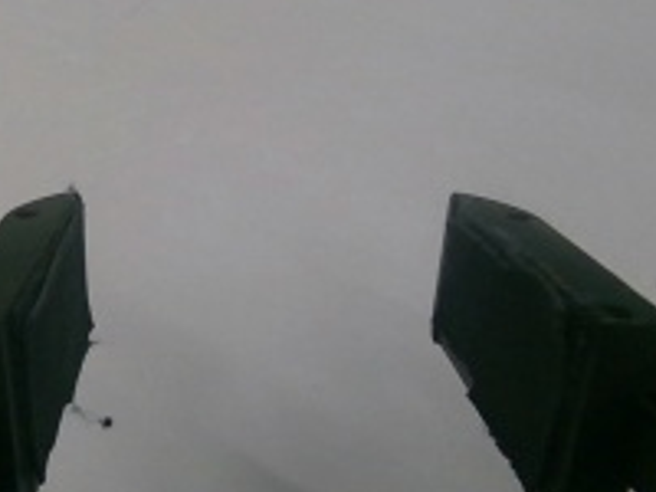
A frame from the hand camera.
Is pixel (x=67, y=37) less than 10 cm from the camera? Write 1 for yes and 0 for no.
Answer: 0
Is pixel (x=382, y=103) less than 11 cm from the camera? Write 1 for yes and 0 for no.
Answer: 0
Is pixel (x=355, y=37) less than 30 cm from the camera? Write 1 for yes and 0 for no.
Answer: 1
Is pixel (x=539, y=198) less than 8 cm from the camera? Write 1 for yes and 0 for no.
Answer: 0
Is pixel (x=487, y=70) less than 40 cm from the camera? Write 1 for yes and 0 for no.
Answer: 1
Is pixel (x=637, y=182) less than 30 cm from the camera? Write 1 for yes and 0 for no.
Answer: 1
